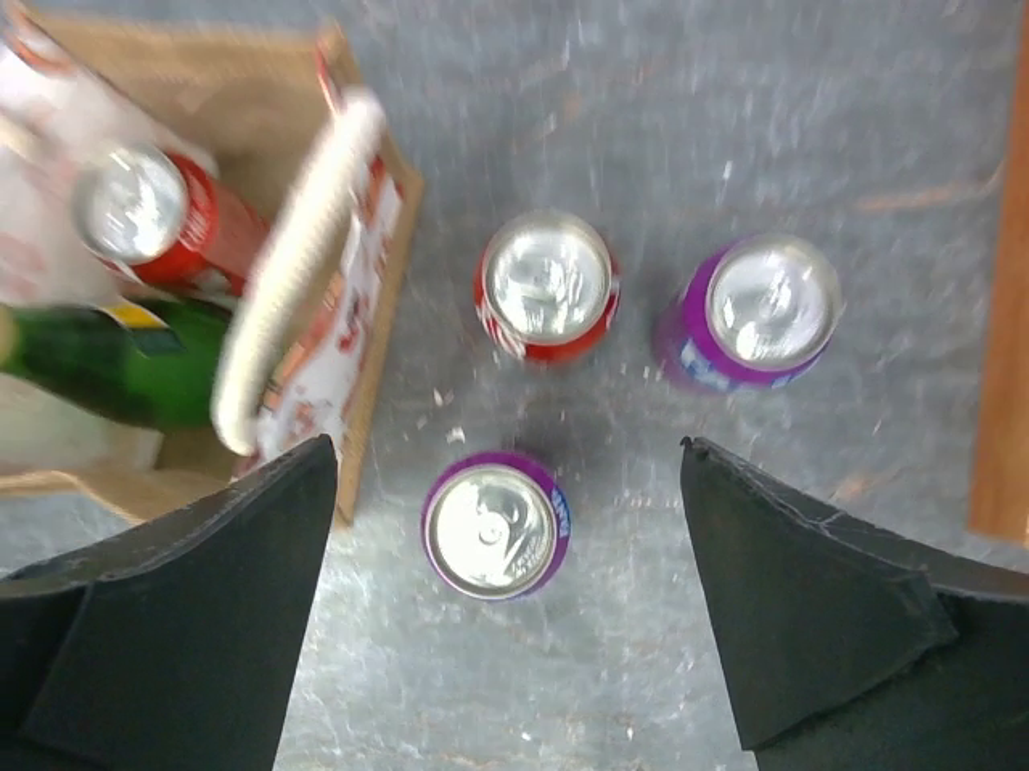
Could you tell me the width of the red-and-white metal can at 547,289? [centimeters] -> Approx. 6.0 centimeters.
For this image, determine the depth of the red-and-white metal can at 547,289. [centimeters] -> Approx. 26.3 centimeters.
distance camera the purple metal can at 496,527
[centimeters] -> Approx. 25.4 centimeters.
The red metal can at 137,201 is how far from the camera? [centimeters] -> Approx. 27.4 centimeters.
